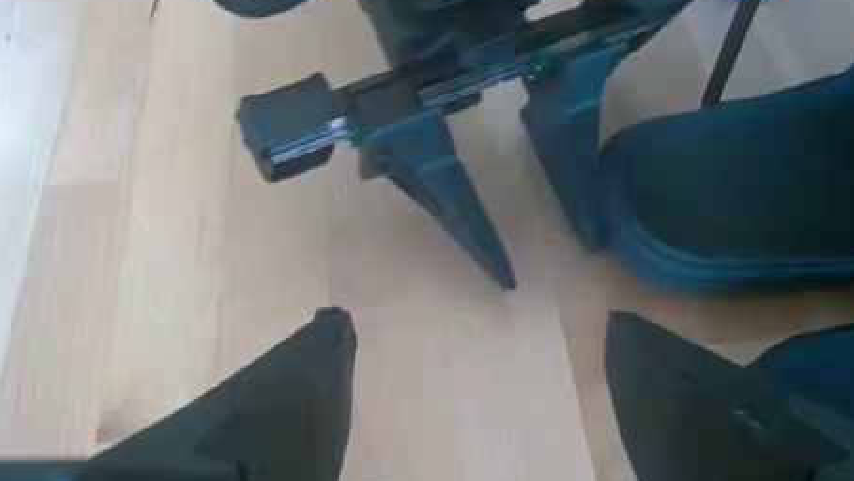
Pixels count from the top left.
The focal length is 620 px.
* **the black slide located at column 845, row 178 forward offset from the jaw tips along the gripper's axis:** 140 millimeters
* **the black slide located at column 845, row 178 L-R distance from jaws:** right by 153 millimeters
